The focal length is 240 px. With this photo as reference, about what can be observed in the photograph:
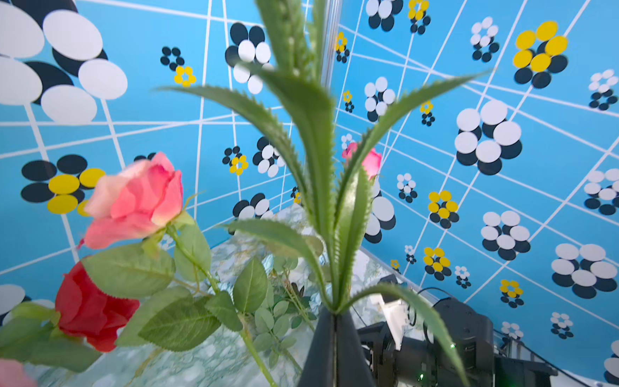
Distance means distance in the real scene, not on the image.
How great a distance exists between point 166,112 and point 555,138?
2.464 ft

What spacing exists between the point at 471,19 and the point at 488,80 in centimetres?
11.9

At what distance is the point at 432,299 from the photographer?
69.8 cm

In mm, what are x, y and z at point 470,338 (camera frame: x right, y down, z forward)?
(197, 165, 276)

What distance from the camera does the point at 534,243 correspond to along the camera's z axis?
19.43 inches

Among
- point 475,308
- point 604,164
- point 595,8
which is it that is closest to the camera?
point 595,8

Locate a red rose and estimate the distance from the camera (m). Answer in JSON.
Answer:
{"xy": [90, 307], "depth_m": 0.235}

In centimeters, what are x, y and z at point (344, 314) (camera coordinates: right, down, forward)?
(1.3, 4.1, 8.6)

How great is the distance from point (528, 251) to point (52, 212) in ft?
3.05

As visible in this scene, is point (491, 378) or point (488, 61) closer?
point (491, 378)

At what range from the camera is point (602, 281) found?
0.43 m

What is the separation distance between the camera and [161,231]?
0.692ft

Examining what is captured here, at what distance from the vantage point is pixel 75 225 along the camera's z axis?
458 mm

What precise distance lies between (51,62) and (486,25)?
2.325 feet

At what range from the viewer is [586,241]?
1.417ft

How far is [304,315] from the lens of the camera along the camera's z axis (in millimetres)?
565

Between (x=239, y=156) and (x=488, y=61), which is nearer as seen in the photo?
(x=488, y=61)

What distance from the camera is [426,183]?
24.19 inches
